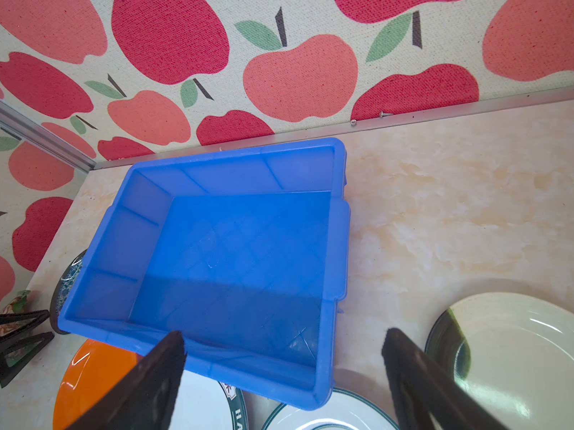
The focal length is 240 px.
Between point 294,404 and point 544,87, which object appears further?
point 544,87

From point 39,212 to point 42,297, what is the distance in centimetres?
23.1

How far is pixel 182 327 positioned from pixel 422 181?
383 mm

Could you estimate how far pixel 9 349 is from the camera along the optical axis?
0.39m

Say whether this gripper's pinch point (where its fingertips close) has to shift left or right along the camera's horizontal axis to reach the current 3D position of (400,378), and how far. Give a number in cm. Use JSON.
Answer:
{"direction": "right", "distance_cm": 4.1}

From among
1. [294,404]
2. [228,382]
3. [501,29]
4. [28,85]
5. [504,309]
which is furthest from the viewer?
[28,85]

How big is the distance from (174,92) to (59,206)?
1.633ft

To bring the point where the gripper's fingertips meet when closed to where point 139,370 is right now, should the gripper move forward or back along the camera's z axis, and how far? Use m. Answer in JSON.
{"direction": "back", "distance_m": 0.025}

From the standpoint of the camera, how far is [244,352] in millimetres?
296

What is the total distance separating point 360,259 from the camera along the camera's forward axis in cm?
30.8

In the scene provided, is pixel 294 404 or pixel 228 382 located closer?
pixel 294 404

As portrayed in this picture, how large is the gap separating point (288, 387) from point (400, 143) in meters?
0.32

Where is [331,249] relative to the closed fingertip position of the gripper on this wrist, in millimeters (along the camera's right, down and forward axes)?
(44, -17, 129)

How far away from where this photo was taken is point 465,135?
0.33 meters

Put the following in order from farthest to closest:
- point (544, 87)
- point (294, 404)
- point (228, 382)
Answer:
1. point (544, 87)
2. point (228, 382)
3. point (294, 404)

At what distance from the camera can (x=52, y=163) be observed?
0.63 m

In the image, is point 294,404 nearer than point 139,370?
No

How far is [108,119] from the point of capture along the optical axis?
0.52 m

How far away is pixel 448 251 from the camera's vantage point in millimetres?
279

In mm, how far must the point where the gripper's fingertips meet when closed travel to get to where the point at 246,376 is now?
143

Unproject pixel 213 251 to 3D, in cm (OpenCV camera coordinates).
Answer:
(-11.6, 5.3, 37.9)

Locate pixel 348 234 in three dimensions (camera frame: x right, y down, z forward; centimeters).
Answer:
(5.8, 1.7, 22.9)

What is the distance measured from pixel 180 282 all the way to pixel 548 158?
0.51m

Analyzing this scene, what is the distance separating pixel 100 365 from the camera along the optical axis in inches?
14.57

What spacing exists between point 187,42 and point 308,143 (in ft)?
0.82

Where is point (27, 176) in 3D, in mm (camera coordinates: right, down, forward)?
(-645, -90, 583)

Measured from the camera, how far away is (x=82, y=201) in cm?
59.6
